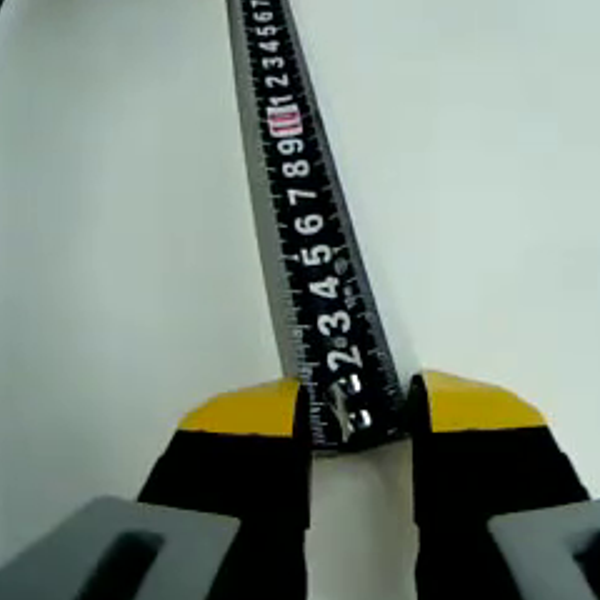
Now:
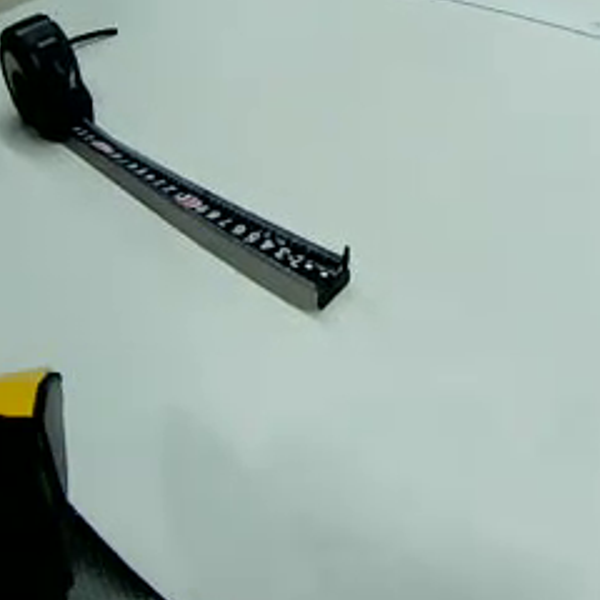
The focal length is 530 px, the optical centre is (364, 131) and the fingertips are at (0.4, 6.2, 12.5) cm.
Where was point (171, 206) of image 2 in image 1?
[256, 116]
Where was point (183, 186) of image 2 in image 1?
[300, 87]
